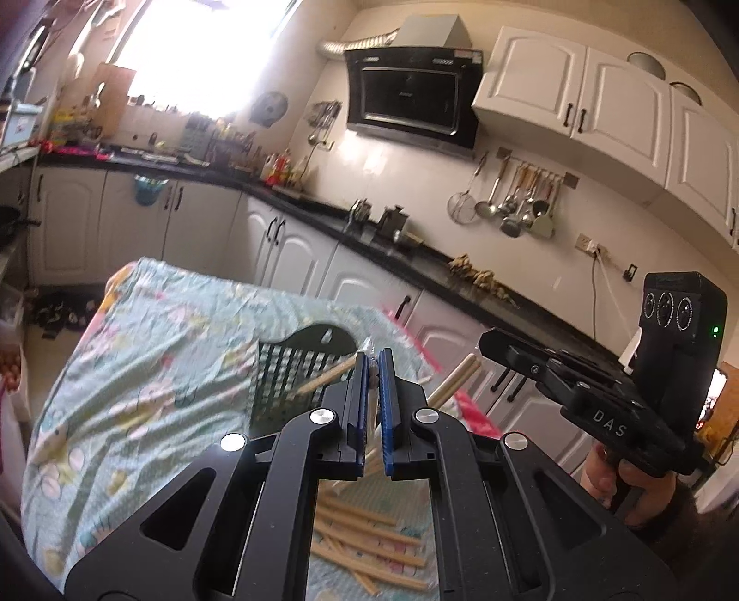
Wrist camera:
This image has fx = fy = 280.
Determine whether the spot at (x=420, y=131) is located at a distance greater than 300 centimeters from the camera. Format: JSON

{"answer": false}

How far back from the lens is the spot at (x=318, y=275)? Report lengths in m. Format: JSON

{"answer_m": 1.147}

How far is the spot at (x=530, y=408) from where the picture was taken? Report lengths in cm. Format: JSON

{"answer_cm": 70.7}

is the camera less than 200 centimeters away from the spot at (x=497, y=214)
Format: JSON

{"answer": true}

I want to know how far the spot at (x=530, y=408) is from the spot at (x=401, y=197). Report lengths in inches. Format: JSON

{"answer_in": 48.9}

